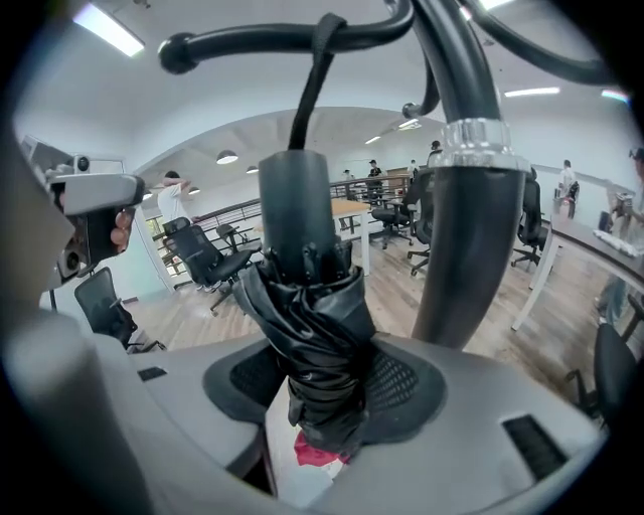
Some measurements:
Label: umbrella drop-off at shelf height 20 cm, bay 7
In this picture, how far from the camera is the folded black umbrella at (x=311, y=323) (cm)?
7.1 centimeters
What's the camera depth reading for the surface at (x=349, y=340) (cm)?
7.7 centimeters
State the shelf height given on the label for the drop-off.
The label gives a shelf height of 20 cm.
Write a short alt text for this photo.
A fisheye view from a gripper shows a folded black umbrella in front of an office with desks, chairs and several people.
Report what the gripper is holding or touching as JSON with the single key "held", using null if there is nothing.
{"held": "folded black umbrella"}
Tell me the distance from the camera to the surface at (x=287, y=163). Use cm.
7.1 centimeters
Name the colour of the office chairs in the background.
Black
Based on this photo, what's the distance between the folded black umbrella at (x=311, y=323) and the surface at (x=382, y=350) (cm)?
4.5 centimeters
